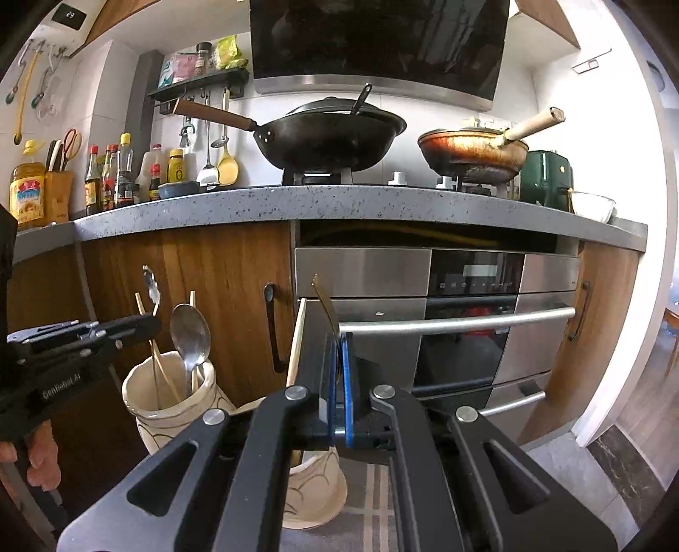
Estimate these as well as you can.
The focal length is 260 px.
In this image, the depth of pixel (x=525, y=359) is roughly 0.44 metres.
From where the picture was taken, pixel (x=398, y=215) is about 0.32 metres away.
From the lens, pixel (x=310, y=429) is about 0.07 metres away.
